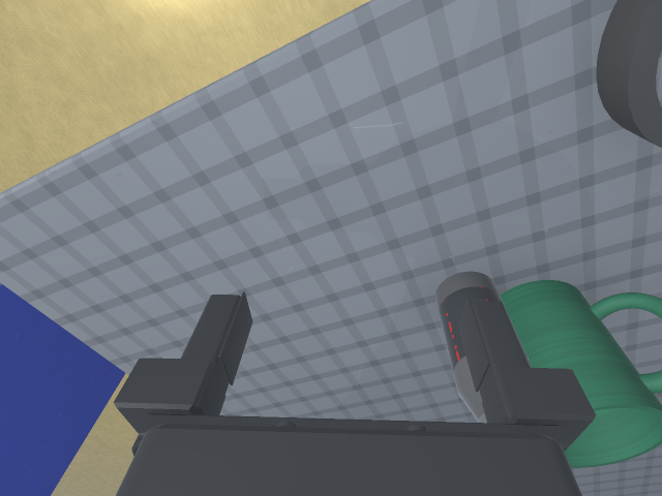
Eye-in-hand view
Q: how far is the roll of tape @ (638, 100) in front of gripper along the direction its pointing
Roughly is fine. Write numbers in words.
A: six centimetres
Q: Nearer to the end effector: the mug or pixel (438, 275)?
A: pixel (438, 275)
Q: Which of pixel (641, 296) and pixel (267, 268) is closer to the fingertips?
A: pixel (267, 268)
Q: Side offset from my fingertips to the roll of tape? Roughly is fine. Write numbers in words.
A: twelve centimetres right
